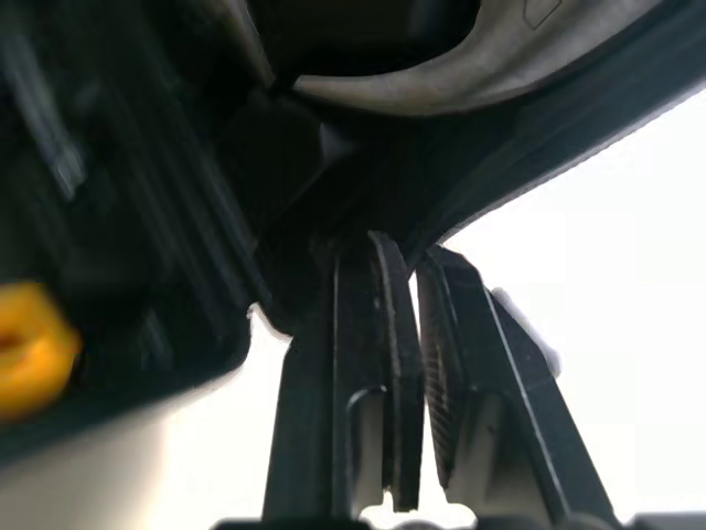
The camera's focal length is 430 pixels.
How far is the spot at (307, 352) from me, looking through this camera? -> 2.5 in.
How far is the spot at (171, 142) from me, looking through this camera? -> 5.0 in.
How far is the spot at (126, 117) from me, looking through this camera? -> 5.2 in.
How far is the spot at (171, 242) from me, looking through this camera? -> 4.9 in.
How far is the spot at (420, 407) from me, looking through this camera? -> 2.4 in.
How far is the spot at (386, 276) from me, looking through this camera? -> 2.9 in.
